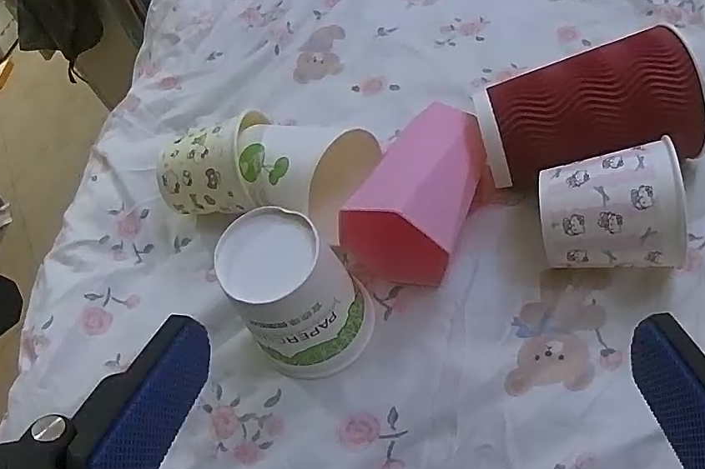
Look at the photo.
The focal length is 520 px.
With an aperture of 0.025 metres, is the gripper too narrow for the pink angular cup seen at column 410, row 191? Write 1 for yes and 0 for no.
1
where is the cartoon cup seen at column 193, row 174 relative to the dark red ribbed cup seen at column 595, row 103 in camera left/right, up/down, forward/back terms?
Left: 0.236 metres, down: 0.038 metres and forward: 0.039 metres.
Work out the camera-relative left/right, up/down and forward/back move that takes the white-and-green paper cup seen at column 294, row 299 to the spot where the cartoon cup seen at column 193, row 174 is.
Left: 0.087 metres, up: 0.054 metres and forward: 0.088 metres.
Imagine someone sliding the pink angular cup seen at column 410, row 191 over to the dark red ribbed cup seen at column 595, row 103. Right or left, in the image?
Right.
